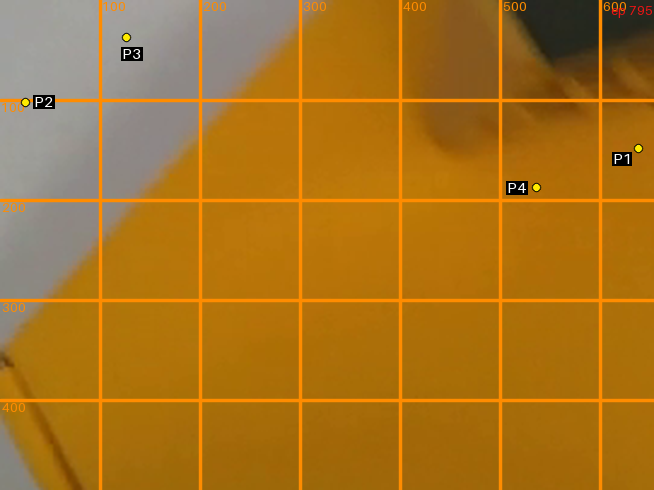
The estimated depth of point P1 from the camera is 176 millimetres.
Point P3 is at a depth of 402 millimetres.
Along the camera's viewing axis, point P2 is 382 millimetres out.
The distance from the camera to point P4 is 179 millimetres.
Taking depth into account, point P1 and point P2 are 275 millimetres apart.
